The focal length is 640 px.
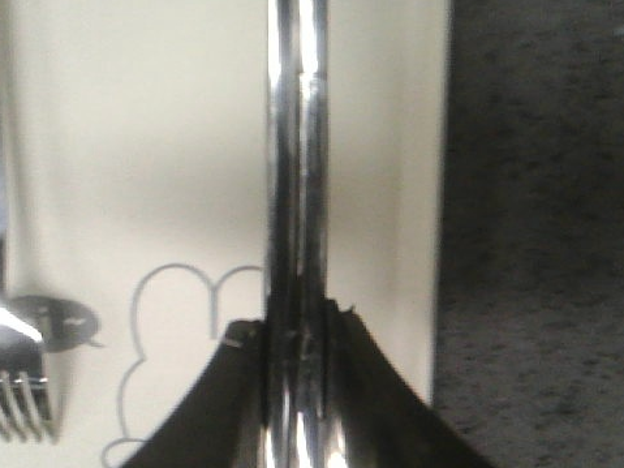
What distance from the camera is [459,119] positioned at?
182mm

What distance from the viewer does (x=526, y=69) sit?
7.06 inches

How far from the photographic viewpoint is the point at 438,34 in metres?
0.165

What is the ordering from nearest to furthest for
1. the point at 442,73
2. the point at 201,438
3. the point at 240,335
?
the point at 201,438 → the point at 240,335 → the point at 442,73

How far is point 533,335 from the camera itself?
0.645 feet

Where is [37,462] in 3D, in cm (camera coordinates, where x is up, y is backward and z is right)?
(-7.1, -20.3, -8.6)

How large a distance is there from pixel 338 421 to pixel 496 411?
118 mm

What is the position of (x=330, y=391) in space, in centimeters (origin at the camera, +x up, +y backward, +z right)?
(-2.5, -10.5, 0.3)

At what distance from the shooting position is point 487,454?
0.674ft

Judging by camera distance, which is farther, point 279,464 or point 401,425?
point 279,464

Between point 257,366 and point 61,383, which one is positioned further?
point 61,383

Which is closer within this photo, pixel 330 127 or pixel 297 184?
pixel 297 184

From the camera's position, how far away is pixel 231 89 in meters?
0.178

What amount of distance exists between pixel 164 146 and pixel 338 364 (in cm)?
10.5

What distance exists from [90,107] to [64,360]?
0.252 feet

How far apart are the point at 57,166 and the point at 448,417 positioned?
13.9 cm

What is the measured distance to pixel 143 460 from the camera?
7.3 cm

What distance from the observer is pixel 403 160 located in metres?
0.182

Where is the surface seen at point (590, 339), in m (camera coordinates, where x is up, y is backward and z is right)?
(-0.031, -0.197, 0.082)

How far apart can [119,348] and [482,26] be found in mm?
141

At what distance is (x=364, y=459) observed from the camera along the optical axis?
7.8 cm

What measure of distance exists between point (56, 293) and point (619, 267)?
16.5 cm

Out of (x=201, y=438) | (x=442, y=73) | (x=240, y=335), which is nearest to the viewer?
(x=201, y=438)
